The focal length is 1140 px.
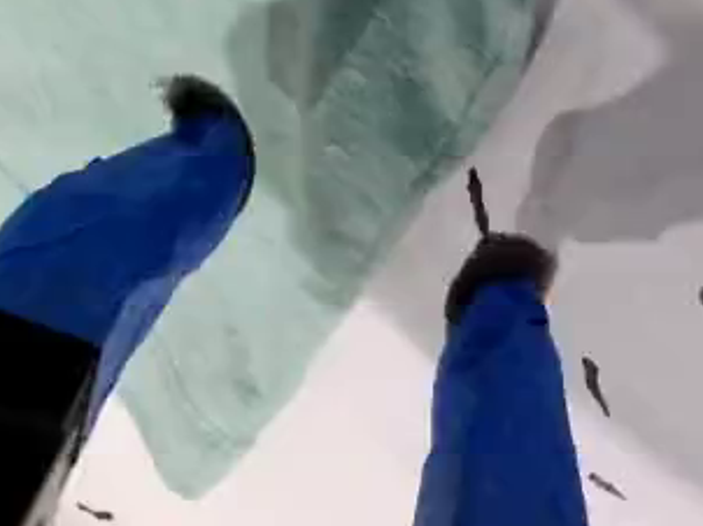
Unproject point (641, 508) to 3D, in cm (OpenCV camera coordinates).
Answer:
(4.9, 4.1, 18.6)

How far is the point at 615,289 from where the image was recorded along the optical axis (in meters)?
0.172

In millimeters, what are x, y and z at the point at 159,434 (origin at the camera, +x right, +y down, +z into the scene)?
(-43, 39, 260)

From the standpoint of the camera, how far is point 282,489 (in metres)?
0.243

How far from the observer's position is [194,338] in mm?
238

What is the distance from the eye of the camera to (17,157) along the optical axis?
0.243m

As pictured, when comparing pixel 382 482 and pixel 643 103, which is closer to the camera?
pixel 643 103

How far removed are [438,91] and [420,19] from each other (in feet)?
0.035

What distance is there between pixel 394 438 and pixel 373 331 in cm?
2.3

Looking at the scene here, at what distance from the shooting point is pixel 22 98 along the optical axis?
0.233 m

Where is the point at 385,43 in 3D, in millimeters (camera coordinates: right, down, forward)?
(5, -33, 177)

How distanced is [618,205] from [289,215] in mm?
63

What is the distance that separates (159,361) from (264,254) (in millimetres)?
48

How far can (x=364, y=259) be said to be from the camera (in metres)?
0.200

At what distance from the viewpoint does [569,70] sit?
0.534 ft

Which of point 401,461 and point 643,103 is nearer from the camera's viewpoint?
point 643,103

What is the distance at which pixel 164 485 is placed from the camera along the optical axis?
270 millimetres

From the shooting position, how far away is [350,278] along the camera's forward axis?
0.669ft

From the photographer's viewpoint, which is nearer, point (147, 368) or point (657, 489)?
point (657, 489)

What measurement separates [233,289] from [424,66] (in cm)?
6.9

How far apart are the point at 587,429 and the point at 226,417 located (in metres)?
0.087
